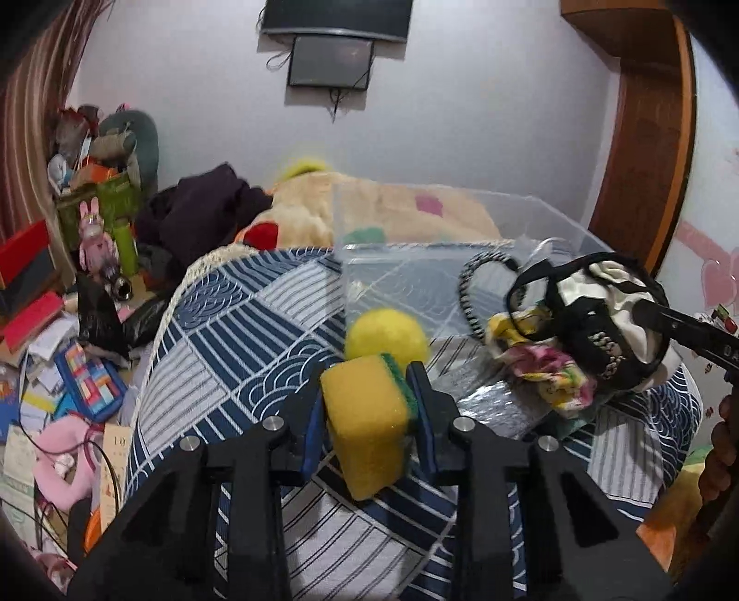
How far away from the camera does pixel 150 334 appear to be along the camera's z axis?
1.429ft

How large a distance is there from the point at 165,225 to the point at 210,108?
3.544ft

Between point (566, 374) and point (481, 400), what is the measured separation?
0.154 ft

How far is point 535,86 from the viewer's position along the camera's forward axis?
119.6 centimetres

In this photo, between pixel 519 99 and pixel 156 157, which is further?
pixel 519 99

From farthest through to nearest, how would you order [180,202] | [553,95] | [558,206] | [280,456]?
[558,206] → [553,95] → [180,202] → [280,456]

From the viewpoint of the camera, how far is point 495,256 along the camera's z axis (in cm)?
16.2

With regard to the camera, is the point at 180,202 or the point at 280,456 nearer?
the point at 280,456

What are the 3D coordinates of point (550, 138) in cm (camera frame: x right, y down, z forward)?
(122.9, -109.9, 141.9)

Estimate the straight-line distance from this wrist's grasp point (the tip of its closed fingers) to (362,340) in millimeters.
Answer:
29

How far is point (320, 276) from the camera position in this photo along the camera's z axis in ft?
0.878

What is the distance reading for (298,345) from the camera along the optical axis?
197 millimetres

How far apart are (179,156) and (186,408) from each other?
5.372ft

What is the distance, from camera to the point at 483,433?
0.071 metres

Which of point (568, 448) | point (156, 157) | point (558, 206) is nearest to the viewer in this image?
point (568, 448)

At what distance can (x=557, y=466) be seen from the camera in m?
0.053

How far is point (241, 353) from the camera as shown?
0.187 meters

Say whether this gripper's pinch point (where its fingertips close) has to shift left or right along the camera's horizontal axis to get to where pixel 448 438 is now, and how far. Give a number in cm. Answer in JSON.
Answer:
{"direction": "right", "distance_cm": 2.3}

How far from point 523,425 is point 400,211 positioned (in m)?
0.250

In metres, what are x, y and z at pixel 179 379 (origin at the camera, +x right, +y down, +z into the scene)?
(-0.135, 0.056, 0.162)

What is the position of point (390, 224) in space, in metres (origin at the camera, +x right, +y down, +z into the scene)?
(0.022, -0.085, 0.314)

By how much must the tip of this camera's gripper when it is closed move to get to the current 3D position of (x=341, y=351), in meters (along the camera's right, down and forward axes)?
(-0.020, 0.001, 0.064)

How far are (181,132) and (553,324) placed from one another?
1748 mm

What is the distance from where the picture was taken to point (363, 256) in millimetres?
155

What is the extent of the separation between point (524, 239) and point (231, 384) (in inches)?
14.53

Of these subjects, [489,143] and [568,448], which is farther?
[489,143]

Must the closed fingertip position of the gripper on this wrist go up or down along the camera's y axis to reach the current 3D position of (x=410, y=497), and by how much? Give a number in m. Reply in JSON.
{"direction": "down", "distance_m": 0.066}
